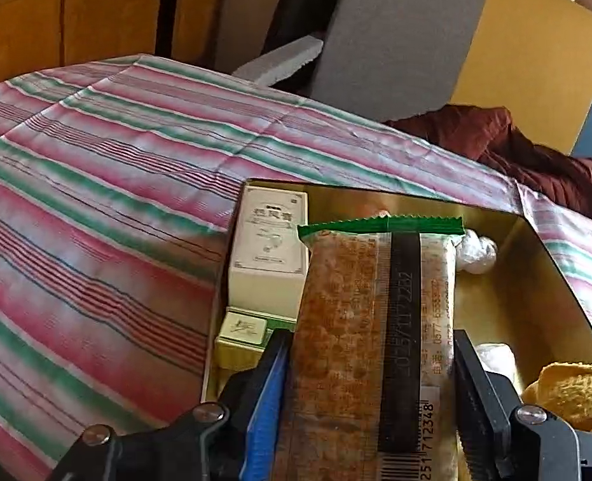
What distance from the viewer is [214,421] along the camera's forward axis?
0.074 meters

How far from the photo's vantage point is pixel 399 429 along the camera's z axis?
0.278ft

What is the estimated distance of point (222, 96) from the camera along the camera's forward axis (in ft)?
1.815

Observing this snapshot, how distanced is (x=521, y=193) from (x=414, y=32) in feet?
2.052

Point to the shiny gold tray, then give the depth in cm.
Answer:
(554, 274), 28.0 cm

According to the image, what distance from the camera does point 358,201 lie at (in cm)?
33.2

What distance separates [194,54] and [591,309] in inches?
51.80

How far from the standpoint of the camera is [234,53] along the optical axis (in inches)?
52.93

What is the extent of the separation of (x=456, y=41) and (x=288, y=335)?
99.4 cm

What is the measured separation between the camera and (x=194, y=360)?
244mm

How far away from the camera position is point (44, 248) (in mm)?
292

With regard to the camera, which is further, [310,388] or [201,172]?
[201,172]

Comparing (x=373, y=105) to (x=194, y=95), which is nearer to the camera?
(x=194, y=95)

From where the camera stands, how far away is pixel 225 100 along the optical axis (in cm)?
54.4

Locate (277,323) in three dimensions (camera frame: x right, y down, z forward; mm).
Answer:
(-12, 51, 236)

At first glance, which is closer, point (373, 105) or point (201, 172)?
point (201, 172)

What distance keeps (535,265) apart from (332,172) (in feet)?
0.788

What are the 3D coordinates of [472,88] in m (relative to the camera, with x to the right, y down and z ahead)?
(0.442, -0.397, 0.878)
